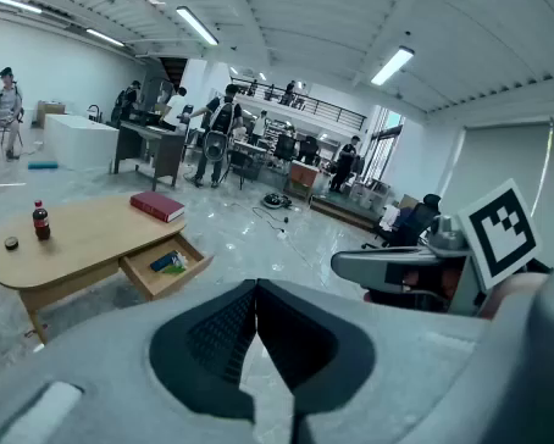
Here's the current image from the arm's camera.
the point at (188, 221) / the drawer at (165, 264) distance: 1.11 meters
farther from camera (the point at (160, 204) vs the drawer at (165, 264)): The point at (160, 204)
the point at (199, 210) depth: 2.09 meters
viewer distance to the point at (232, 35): 2.46 meters
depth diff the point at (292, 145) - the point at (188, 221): 2.45 meters
